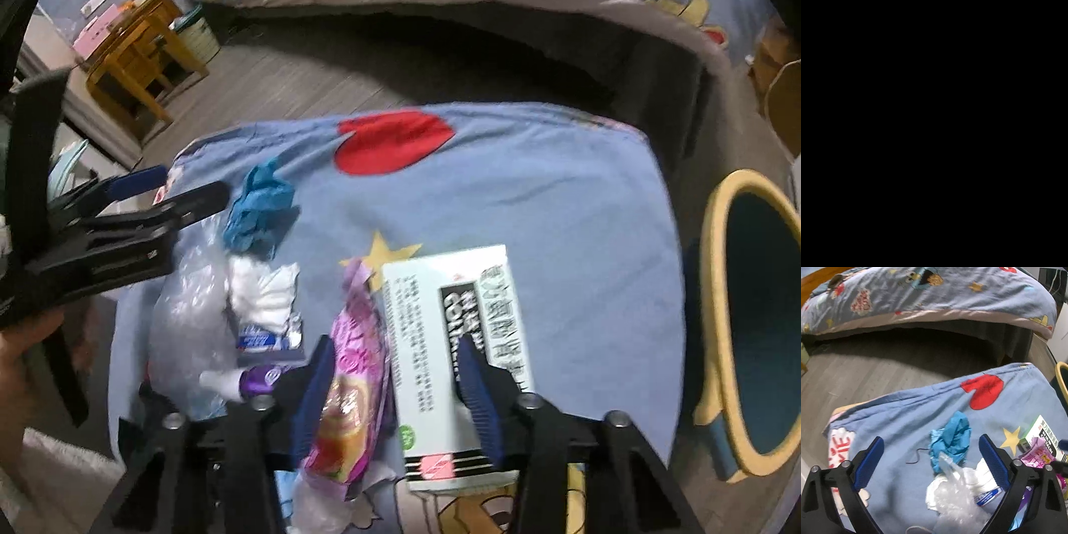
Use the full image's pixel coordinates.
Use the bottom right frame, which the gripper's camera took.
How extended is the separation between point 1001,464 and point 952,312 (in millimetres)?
439

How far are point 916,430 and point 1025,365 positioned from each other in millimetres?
307

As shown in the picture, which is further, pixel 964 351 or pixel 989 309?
pixel 964 351

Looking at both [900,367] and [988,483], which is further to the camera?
[900,367]

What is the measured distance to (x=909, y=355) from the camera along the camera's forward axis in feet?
2.010

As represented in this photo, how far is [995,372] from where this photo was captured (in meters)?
0.227

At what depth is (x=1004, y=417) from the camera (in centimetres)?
19.2

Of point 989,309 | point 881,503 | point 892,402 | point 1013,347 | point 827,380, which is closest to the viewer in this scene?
point 881,503

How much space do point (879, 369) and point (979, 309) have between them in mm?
510

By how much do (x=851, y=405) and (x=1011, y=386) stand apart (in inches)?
11.94

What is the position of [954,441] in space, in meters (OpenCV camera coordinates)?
(0.025, 0.048, 0.144)

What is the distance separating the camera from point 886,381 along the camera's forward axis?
528 mm

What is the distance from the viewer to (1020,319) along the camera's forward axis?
0.245 metres

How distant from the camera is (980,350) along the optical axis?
645mm

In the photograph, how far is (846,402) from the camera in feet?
1.556

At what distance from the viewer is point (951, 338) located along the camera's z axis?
2.293 feet

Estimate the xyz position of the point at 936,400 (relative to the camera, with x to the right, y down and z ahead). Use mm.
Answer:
(4, 0, 194)
